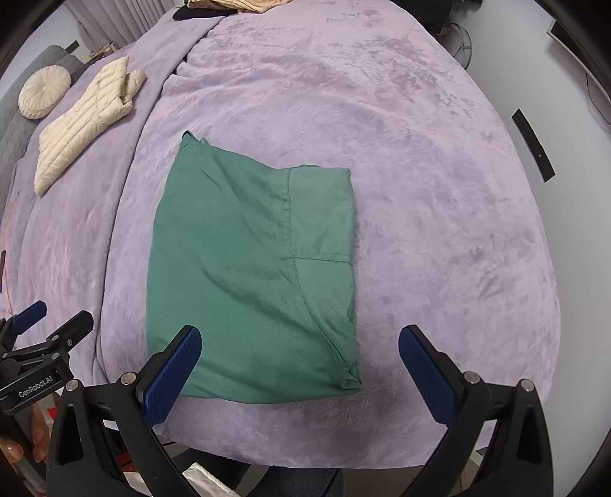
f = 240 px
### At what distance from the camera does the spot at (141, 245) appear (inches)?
12

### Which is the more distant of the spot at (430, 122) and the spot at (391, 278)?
spot at (430, 122)

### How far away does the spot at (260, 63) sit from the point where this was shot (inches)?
15

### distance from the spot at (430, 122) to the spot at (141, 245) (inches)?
21

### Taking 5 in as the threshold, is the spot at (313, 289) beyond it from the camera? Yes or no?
yes

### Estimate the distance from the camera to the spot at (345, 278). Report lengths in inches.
9

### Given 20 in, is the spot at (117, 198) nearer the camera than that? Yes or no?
yes

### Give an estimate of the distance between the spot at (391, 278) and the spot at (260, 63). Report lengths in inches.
20

